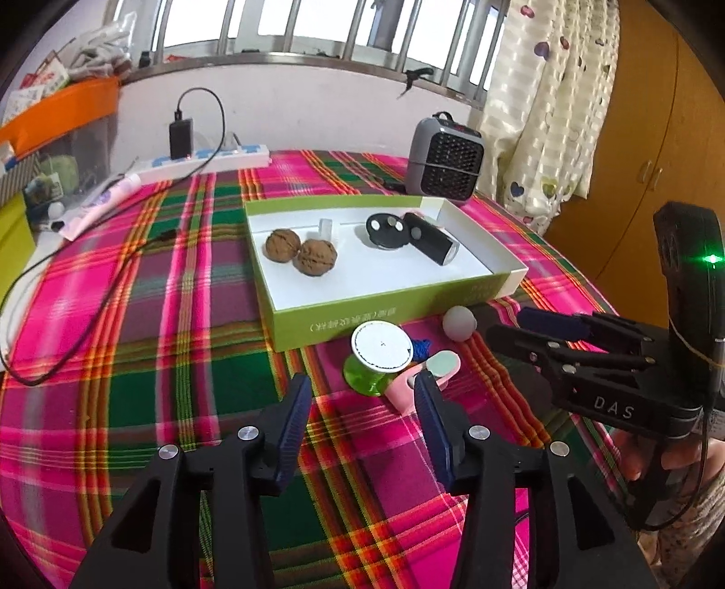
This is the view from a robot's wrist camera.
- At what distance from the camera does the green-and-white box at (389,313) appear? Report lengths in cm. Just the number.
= 18.4
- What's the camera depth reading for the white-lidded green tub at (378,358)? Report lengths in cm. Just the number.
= 14.1
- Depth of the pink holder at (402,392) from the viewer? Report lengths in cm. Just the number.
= 14.5
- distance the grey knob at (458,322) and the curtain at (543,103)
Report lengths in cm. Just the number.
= 79.8
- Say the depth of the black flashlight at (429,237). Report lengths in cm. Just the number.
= 26.8
